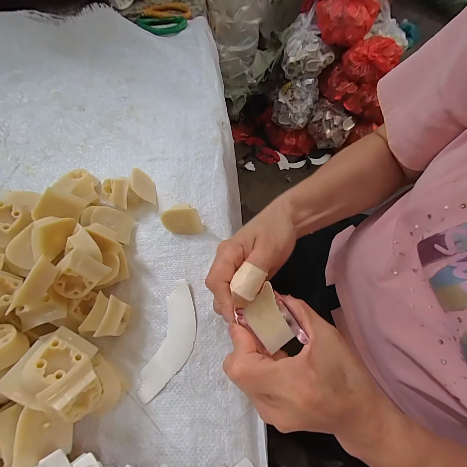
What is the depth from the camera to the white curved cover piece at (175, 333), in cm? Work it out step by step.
Edges: (186, 280), (143, 403)
True size parallel to the image plane ≈ 13.5 cm
Apparent size = sqrt((186 - 143)^2 + (403 - 280)^2) = 130 px
Focal length ≈ 250 px
Depth = focal length * true size / apparent size = 250 * 13.5 / 130 = 26.0 cm
